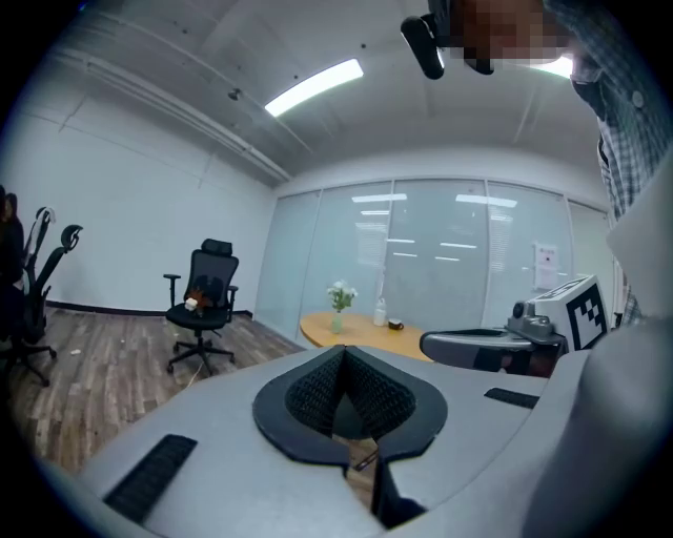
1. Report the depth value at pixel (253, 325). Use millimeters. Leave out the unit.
2349
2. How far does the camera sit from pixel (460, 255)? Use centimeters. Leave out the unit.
133.1
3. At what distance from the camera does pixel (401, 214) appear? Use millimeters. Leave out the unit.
1668
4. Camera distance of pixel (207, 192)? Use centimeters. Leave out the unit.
186.5
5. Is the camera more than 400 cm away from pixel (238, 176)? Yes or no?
No.
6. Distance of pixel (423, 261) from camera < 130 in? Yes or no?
Yes.
